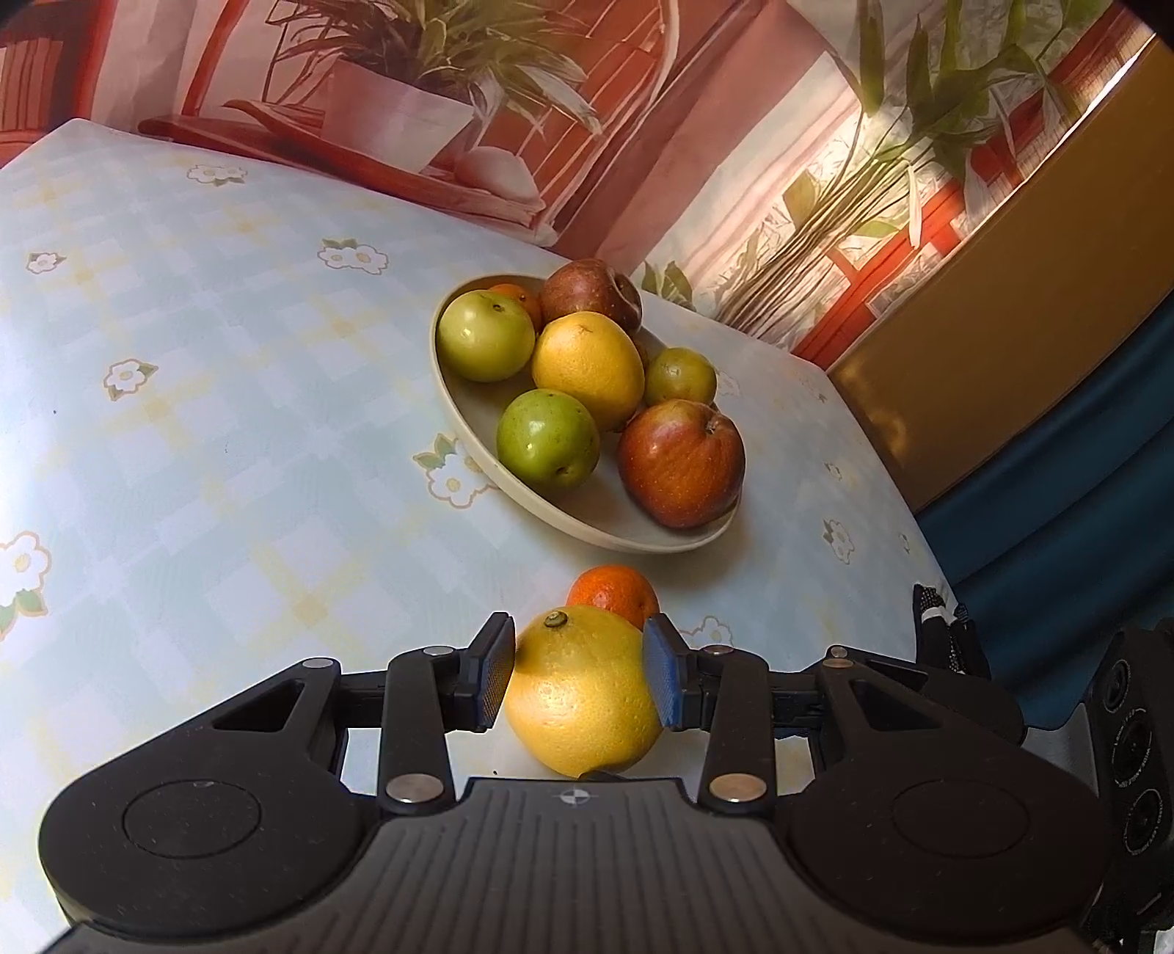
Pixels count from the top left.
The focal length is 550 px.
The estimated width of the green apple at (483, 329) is 0.05 m.
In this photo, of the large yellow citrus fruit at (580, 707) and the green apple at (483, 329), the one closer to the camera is the large yellow citrus fruit.
